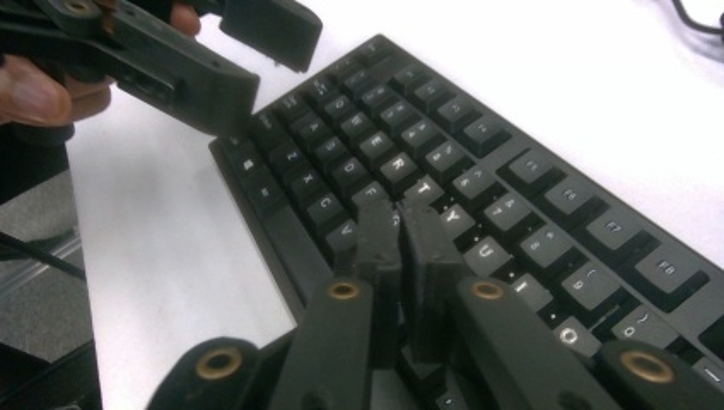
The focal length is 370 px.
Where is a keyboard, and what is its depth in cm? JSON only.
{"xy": [376, 134], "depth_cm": 18.4}
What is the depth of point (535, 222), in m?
0.140
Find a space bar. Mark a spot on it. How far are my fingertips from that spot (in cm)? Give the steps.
Where the fingertips would meet: pixel (390, 226), depth ≈ 11.2 cm
Space bar: pixel (308, 269), depth ≈ 15.6 cm
Ahead = object depth - fingertip depth = 15.6 - 11.2 = 4.4 cm
Right of the fingertips ≈ -3.1 cm
Down from the fingertips ≈ 2.0 cm
Total distance = √(ahead² + right² + down²) = √(4.4² + (-3.1)² + 2.0²) = 5.7 cm
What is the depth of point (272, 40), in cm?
15.6
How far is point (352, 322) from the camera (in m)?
0.057
